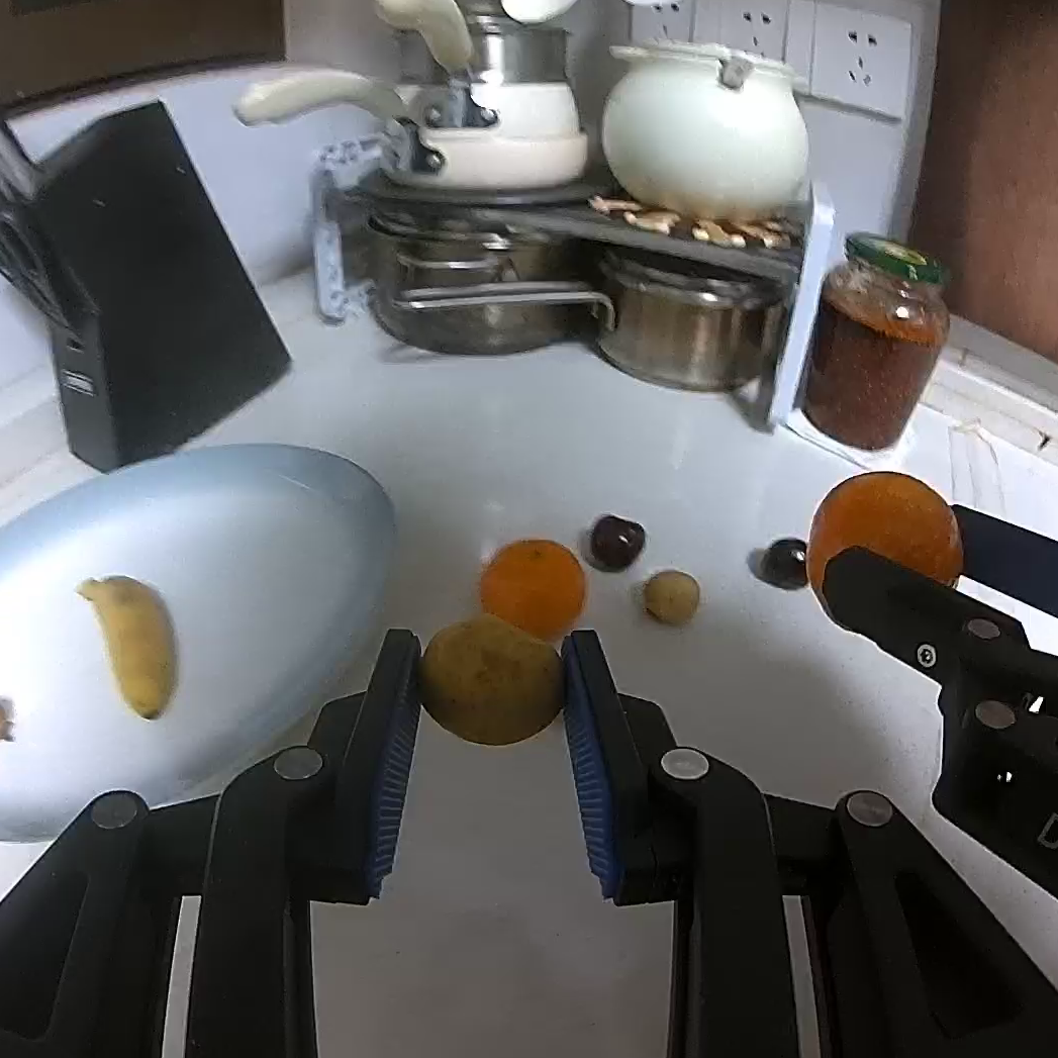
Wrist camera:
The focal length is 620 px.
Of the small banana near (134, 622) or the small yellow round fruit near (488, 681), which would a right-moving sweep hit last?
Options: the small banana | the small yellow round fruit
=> the small yellow round fruit
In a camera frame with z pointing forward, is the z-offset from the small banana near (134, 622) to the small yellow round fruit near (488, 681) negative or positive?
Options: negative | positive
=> negative
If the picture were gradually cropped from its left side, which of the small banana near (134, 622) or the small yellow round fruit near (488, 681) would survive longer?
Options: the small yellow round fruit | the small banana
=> the small yellow round fruit
